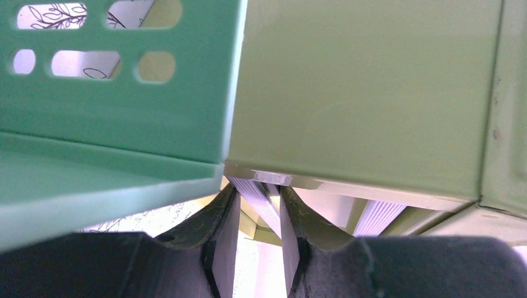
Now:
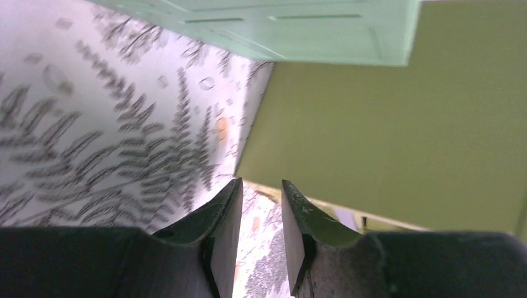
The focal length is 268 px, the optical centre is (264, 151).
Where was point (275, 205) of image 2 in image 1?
hidden
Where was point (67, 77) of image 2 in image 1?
out of view
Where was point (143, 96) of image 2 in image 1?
out of view
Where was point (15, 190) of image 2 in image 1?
out of view
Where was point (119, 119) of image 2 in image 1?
out of view
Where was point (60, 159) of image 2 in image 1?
out of view
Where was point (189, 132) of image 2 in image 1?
out of view
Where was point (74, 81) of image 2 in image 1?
out of view
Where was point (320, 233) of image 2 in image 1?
on the gripper
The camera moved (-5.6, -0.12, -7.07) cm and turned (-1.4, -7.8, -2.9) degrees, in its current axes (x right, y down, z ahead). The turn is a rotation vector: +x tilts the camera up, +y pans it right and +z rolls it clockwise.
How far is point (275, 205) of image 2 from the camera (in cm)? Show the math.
In image 1: hidden, so can't triangulate
Depth ≈ 26.4 cm
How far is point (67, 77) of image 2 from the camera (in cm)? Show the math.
In image 1: out of view, so can't triangulate
Depth ≈ 8.0 cm
